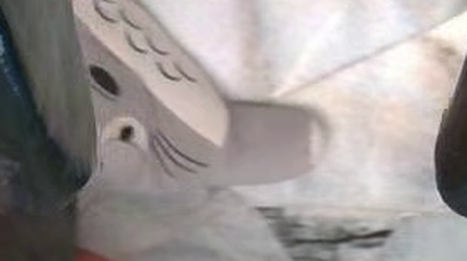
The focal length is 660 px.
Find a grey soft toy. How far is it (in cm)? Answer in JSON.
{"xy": [171, 134], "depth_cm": 78.7}
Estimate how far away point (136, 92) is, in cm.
75.5
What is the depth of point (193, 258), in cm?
104.7
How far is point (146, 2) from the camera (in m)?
0.787
